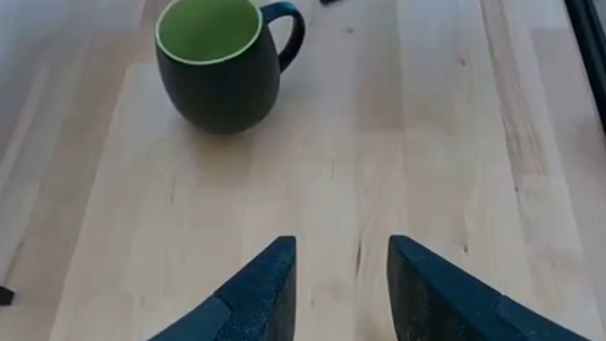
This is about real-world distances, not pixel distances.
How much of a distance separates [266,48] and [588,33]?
0.354 metres

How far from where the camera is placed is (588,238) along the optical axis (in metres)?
0.385

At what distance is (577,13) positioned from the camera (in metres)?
0.504

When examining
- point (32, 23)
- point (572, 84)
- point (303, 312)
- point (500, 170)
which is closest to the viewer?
point (303, 312)

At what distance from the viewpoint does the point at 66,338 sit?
0.348 metres

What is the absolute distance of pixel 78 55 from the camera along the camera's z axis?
1.595 ft

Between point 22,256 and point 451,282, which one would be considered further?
point 22,256

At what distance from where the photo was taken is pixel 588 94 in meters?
0.455

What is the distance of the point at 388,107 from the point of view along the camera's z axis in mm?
449

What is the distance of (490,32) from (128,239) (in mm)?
416

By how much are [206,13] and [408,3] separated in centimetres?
24.4

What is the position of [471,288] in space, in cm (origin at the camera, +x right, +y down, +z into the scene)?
(2.8, 2.0, 7.8)

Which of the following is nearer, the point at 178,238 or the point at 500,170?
the point at 178,238

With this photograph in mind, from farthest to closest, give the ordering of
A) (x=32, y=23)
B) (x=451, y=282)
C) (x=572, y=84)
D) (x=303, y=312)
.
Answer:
(x=32, y=23) > (x=572, y=84) > (x=303, y=312) > (x=451, y=282)

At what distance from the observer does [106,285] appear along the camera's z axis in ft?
1.208

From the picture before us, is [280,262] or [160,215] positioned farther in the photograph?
[160,215]

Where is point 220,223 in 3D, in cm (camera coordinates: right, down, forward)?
(-7.0, 4.5, 39.4)

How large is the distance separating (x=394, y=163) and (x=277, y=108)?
12.2 centimetres

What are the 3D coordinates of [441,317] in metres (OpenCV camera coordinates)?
(0.022, 0.024, 0.075)

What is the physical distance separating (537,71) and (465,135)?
115 mm

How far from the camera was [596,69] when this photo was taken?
0.464m

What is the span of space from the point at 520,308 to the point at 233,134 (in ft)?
1.254

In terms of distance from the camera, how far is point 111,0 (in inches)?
20.67
